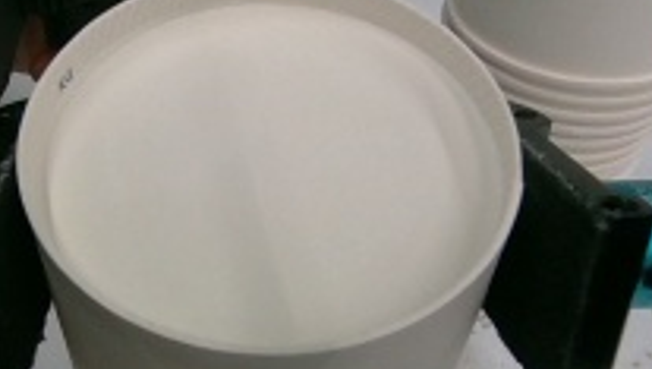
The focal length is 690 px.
estimated depth of the spot at (190, 294) - 74 millimeters
the spot at (55, 26) vs the spot at (338, 288) nearer camera - The spot at (338, 288)
distance camera to the spot at (366, 143) - 89 millimeters
